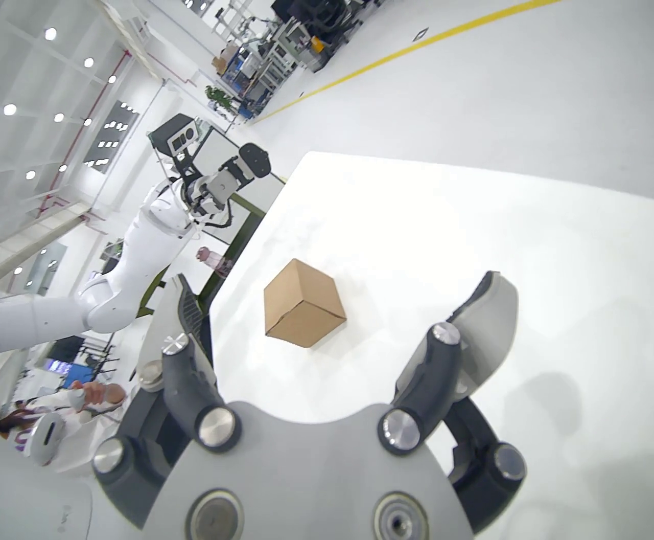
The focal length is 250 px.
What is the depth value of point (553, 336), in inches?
around 6.6 inches
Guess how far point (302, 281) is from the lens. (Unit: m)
around 0.325 metres
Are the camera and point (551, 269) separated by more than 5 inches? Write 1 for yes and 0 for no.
1
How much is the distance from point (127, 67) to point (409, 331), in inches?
around 300.6 inches
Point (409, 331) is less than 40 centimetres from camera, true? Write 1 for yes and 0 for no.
1
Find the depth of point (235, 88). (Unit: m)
around 4.406 metres
